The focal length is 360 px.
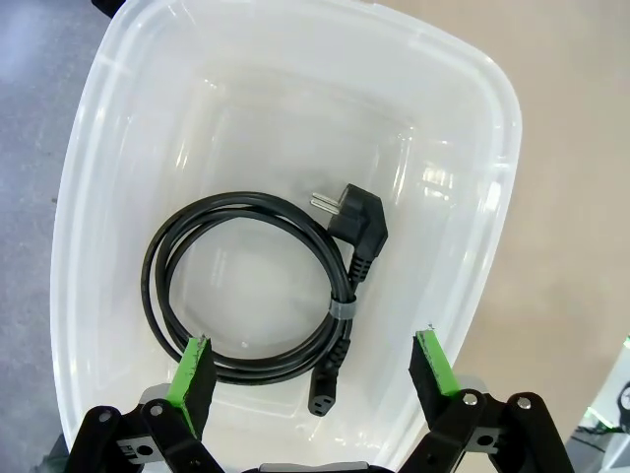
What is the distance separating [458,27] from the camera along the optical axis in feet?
0.799

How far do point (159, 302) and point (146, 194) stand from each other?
78mm

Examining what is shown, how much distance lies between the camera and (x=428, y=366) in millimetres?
114

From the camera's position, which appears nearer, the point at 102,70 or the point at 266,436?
the point at 102,70

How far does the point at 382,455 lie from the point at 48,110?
151.7 cm

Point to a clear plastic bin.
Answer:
(492,149)

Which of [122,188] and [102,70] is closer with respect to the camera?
[102,70]

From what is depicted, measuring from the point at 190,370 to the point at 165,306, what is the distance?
14.9 centimetres

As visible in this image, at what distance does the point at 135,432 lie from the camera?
0.085m

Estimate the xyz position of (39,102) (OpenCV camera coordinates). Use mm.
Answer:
(-1086, -555, 1036)

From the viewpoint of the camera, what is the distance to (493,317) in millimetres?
296

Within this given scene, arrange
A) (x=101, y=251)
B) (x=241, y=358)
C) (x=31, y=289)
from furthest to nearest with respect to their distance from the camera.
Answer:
(x=31, y=289) → (x=241, y=358) → (x=101, y=251)

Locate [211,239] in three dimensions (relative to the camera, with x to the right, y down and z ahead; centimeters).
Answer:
(-7.6, -0.2, 25.8)

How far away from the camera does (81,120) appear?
140 mm

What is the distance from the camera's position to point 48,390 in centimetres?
131.5

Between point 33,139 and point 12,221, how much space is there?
1.206ft

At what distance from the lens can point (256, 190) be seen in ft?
0.831

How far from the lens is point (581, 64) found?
0.251m
